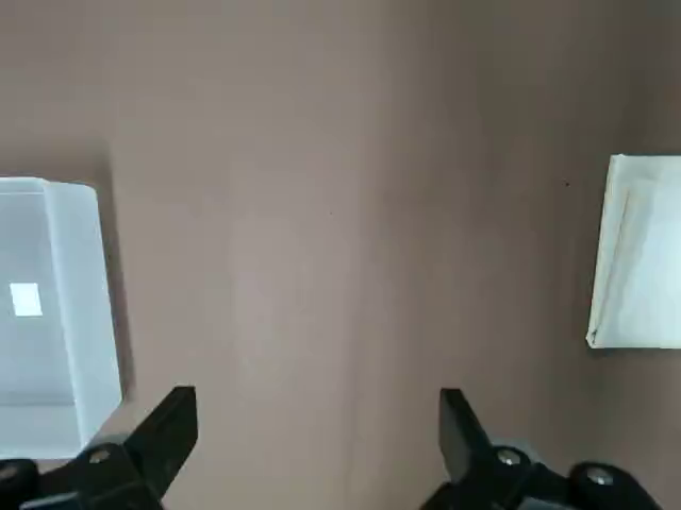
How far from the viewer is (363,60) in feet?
1.62

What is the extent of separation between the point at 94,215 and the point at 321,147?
0.30m

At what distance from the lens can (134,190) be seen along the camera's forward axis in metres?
0.52

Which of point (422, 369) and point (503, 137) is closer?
point (503, 137)

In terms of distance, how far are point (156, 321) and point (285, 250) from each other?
201 millimetres

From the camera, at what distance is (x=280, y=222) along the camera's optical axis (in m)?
0.53

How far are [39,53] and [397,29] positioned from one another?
432 millimetres

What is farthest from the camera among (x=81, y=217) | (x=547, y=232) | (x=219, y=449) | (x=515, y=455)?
(x=219, y=449)

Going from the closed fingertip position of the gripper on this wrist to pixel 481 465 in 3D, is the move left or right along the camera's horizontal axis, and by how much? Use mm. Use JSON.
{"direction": "right", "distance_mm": 40}

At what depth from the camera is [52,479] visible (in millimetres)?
97

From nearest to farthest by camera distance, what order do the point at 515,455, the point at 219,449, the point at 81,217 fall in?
1. the point at 515,455
2. the point at 81,217
3. the point at 219,449

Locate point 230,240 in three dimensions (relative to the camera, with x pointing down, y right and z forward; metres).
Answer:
(-0.026, -0.144, 0.532)

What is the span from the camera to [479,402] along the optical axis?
56.6 centimetres

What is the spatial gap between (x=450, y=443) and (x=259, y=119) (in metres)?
0.47

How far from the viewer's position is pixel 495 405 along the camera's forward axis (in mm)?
567

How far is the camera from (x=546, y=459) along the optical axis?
1.902 feet

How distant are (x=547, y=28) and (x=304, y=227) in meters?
0.38

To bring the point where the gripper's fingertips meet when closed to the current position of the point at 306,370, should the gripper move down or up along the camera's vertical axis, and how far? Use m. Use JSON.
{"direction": "down", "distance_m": 0.098}

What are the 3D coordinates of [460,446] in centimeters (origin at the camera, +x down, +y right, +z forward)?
(5.1, 3.2, 11.2)

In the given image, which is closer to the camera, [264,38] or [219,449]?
[264,38]

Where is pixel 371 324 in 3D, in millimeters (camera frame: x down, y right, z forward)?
(85, 39, 549)

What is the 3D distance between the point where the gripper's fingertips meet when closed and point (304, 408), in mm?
445

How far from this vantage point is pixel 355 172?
1.692 ft

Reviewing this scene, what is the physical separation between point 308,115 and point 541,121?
286 mm

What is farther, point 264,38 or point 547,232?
point 547,232

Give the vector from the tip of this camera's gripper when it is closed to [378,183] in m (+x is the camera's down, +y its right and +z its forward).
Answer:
(-0.148, 0.053, 0.362)

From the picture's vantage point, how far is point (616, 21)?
1.585 ft
